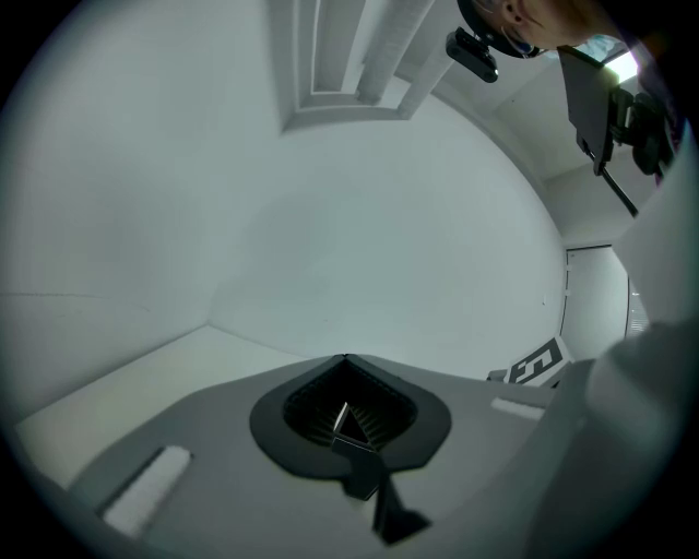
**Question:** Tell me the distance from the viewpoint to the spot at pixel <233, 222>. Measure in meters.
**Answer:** 0.496

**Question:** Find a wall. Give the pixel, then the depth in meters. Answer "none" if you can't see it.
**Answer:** <360, 251>, 0.596 metres

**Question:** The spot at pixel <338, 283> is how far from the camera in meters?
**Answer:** 0.578

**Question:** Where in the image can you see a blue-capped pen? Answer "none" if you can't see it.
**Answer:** none

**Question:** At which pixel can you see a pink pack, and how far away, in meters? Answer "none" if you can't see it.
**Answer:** none

